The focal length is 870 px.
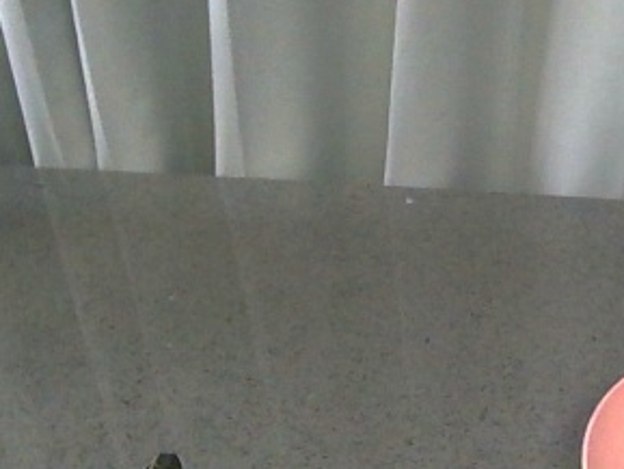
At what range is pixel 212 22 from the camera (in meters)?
0.718

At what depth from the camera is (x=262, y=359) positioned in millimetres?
539

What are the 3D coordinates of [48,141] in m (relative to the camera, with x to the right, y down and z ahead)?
(-0.229, -0.080, 0.817)

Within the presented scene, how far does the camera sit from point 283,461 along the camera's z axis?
0.452 meters

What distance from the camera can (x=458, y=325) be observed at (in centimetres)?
55.5

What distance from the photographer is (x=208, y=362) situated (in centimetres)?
54.3

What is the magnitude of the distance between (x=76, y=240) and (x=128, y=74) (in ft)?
0.504

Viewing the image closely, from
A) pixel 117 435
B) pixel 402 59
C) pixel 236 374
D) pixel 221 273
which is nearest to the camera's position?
pixel 117 435

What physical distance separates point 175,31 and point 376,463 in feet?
1.483

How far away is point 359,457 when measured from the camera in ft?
1.474

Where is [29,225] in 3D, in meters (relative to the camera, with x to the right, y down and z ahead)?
(-0.225, -0.005, 0.740)

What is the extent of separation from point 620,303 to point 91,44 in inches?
18.55

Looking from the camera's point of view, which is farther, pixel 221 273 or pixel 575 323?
pixel 221 273

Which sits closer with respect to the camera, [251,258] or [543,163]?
[251,258]

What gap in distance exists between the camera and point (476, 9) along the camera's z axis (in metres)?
0.676

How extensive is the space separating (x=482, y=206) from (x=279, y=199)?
0.173m

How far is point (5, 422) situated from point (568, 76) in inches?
18.68

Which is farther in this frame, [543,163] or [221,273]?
[543,163]

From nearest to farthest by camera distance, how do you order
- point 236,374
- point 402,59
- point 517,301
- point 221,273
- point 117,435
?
point 117,435
point 236,374
point 517,301
point 221,273
point 402,59

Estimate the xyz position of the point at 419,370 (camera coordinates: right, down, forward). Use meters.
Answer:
(0.065, 0.082, 0.514)

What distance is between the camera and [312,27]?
724 mm

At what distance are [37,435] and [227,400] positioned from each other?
10.3 cm

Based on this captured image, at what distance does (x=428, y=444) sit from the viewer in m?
0.453
